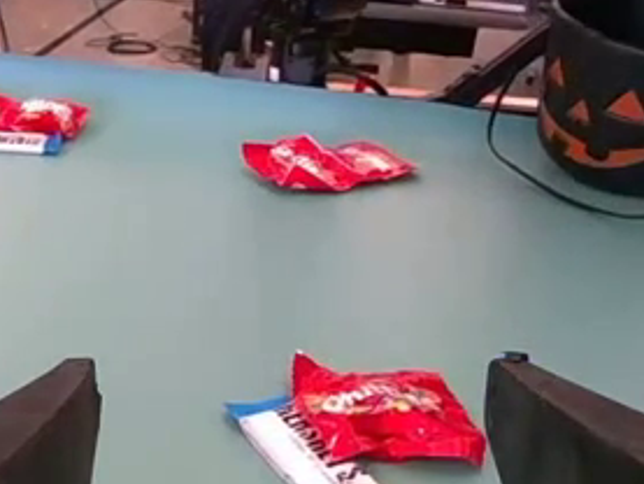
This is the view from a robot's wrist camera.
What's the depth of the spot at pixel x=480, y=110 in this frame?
811 mm
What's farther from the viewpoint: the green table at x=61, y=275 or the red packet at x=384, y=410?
the green table
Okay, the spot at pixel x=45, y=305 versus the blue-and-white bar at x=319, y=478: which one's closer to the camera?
the blue-and-white bar at x=319, y=478
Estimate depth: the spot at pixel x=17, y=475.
72 mm
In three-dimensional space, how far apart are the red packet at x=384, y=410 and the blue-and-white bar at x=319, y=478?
49 mm
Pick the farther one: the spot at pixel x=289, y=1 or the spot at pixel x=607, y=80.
the spot at pixel x=289, y=1
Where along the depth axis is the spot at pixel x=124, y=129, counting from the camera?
653 mm
